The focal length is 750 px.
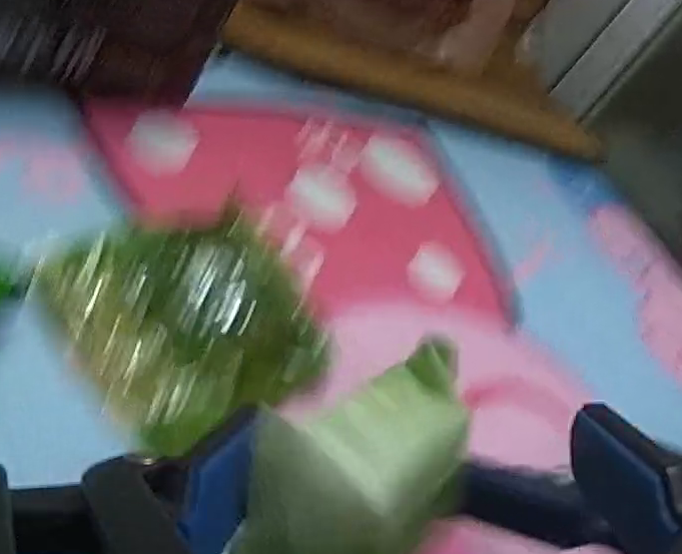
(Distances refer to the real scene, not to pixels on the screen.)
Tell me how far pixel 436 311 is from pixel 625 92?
46.2 cm

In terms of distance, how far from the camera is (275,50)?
35.0 centimetres

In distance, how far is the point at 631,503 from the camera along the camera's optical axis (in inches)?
4.14

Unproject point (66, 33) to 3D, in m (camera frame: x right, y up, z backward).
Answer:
(-0.097, 0.083, -0.238)

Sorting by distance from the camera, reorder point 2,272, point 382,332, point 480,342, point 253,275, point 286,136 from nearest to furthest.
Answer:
point 2,272 < point 253,275 < point 382,332 < point 480,342 < point 286,136

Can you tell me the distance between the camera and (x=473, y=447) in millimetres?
240

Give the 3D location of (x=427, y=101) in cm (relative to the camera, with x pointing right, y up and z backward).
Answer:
(4.7, 9.8, -40.8)

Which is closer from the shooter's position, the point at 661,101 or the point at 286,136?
the point at 286,136

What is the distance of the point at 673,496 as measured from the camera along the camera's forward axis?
9.3cm

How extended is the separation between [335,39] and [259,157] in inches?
5.49

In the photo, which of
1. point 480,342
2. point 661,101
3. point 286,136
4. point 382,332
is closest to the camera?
point 382,332

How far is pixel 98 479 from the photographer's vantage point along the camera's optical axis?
9.5 centimetres

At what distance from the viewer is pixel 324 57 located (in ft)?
1.205

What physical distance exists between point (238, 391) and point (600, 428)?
0.354ft

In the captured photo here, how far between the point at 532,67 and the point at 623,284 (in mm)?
281

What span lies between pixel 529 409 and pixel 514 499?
0.098 m

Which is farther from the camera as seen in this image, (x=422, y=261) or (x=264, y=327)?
(x=422, y=261)

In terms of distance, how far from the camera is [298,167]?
0.996 feet

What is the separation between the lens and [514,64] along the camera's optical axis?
0.579 m

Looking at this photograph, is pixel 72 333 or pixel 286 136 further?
pixel 286 136

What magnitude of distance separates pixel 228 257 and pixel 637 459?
150mm

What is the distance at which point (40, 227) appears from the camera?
0.208 meters

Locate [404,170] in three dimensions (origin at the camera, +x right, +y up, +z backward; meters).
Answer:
(0.030, 0.050, -0.351)
